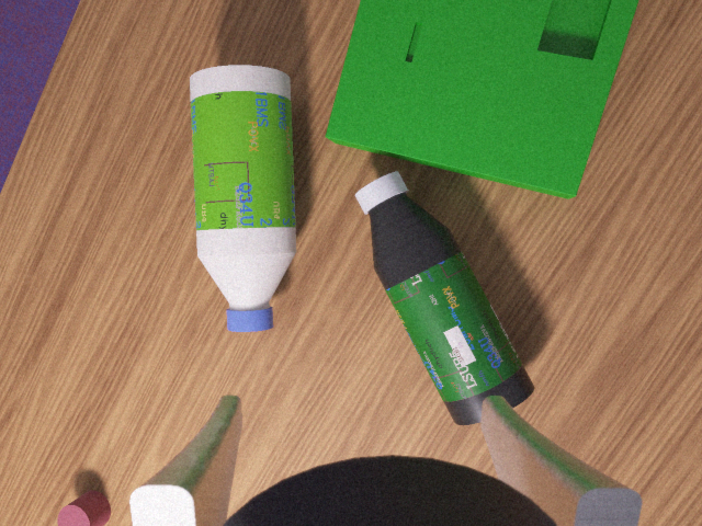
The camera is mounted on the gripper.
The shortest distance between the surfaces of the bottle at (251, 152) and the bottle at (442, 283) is 1.6 in.
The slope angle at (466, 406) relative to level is 27 deg.
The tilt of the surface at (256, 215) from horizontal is 34 deg.
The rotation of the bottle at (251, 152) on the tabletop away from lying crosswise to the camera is 88 deg.
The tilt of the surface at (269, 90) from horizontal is 55 deg.
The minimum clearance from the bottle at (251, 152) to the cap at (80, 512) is 7.5 in.
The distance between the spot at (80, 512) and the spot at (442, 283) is 12.7 in.
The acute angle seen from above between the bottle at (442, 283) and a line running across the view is 62 deg.
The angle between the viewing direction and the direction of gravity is 13 deg.
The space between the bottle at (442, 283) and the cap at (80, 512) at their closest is 11.0 in.
